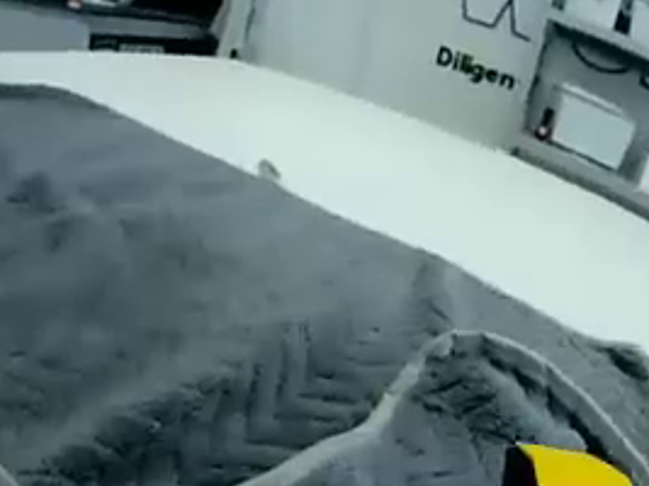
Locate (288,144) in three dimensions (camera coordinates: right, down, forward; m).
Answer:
(-0.041, -0.115, 0.598)

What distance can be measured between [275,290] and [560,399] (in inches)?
6.31

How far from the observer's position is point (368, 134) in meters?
0.799

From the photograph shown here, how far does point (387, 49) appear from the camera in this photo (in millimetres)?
2769

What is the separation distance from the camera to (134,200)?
0.331 meters

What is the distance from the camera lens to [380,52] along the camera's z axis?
2.788 m

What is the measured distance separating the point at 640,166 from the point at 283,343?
240.6 centimetres

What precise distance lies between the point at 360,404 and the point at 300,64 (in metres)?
2.900

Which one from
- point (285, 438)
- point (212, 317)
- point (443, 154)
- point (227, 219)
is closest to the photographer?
point (285, 438)

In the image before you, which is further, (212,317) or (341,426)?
(212,317)

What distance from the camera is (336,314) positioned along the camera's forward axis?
278mm

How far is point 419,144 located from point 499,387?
0.696 metres

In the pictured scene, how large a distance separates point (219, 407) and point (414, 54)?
2.822m

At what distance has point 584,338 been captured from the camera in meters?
0.333

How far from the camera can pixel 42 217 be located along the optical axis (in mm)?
276

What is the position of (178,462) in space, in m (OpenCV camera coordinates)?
(-0.045, 0.074, 0.156)

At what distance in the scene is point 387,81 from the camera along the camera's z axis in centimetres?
283.1

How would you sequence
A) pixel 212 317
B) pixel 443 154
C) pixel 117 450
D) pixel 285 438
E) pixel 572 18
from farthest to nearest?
1. pixel 572 18
2. pixel 443 154
3. pixel 212 317
4. pixel 285 438
5. pixel 117 450

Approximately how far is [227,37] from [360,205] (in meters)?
2.523

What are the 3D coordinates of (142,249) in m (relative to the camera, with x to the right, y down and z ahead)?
(-0.102, 0.004, 0.279)

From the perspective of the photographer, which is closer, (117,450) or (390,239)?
(117,450)

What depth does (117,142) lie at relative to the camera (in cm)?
43.5

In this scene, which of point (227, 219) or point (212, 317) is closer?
point (212, 317)
